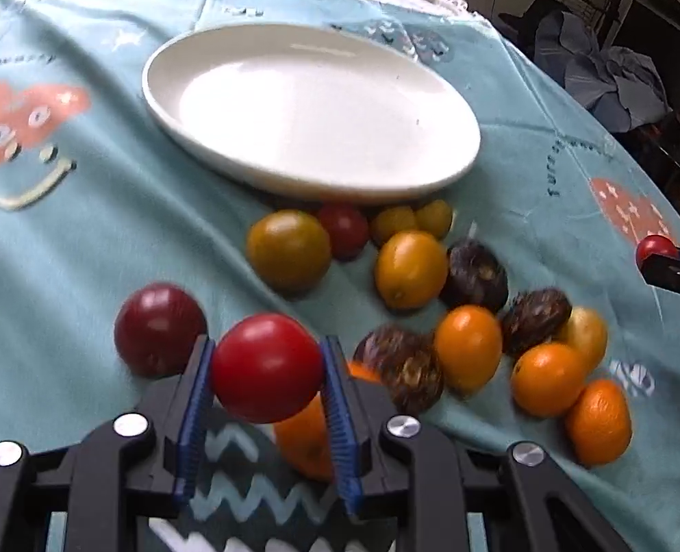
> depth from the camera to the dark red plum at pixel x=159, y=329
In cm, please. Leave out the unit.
14.9
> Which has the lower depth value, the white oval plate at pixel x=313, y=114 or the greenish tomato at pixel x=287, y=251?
greenish tomato
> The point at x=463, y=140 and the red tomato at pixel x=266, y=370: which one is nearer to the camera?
red tomato at pixel x=266, y=370
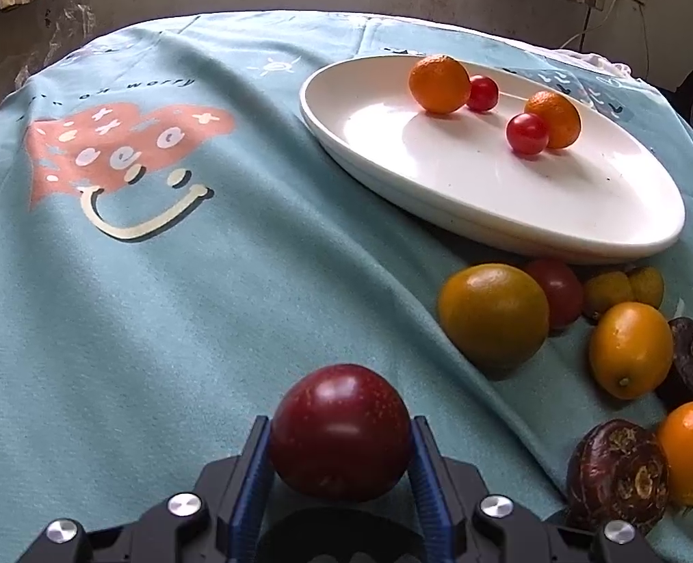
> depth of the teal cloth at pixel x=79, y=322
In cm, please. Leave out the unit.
14.0
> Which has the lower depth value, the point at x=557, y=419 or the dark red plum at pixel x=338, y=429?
dark red plum at pixel x=338, y=429
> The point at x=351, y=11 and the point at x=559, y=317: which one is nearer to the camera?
point at x=559, y=317
